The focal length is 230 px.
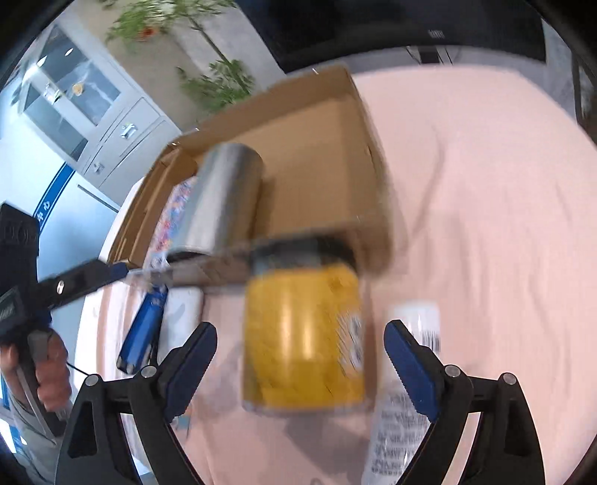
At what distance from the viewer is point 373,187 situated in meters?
0.265

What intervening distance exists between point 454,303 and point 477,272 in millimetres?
42

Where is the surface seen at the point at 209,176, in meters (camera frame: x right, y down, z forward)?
(-0.109, -0.097, 0.257)

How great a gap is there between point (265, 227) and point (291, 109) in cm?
27.9

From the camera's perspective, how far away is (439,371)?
68 millimetres

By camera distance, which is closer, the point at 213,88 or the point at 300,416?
the point at 300,416

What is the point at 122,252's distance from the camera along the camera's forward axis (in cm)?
31.3

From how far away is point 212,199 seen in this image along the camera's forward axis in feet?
0.796

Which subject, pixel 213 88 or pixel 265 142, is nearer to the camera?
pixel 265 142

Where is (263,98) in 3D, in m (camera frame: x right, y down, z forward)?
(-0.067, -0.313, 0.379)

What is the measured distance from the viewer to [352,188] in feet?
0.907

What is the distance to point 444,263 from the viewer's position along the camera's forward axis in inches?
7.80

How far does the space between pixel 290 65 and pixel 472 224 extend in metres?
0.781

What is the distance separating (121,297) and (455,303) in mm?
582

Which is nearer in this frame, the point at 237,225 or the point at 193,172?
the point at 237,225

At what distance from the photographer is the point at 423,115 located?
11.36 inches

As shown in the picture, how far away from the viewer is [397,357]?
95 mm

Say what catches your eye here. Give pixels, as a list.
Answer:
- white printed tube (393, 429)
- dark lid (305, 252)
